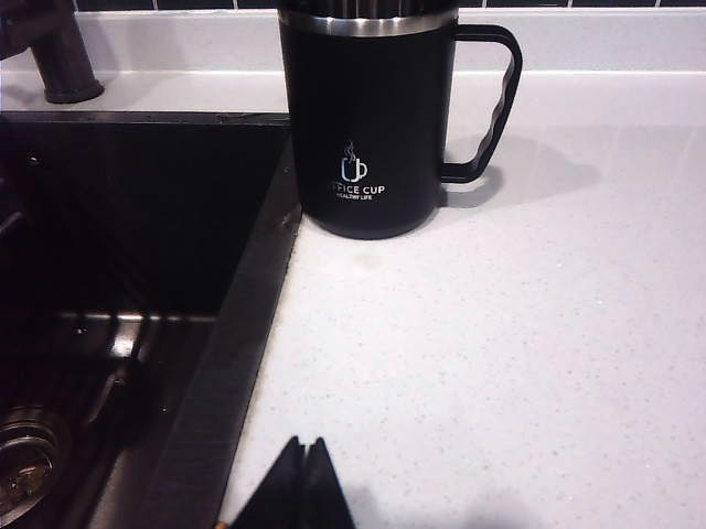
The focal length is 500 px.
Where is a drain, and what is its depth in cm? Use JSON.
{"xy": [33, 434], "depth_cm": 42.2}
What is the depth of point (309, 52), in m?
0.219
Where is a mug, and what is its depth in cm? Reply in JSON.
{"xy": [368, 79], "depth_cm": 21.9}
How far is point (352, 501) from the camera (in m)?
0.161
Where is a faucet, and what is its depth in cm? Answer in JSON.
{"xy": [42, 27], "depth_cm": 39.3}
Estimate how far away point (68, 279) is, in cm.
48.8
